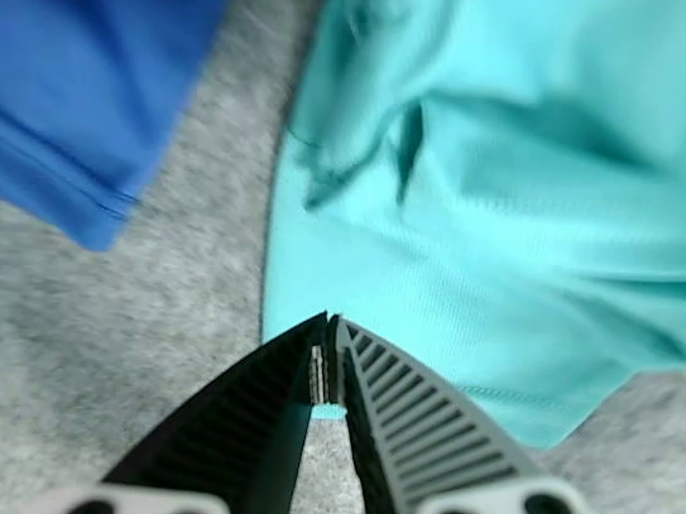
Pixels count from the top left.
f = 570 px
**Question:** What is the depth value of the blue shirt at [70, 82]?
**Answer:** 15 cm.

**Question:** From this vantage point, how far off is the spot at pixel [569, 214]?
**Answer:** 15 cm.

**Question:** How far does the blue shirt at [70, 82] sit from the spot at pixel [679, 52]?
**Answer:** 15 cm.

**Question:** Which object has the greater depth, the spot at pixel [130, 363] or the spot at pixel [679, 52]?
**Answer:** The spot at pixel [130, 363].

